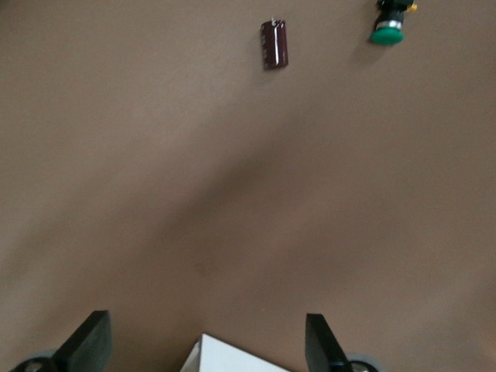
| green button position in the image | (391,18) |
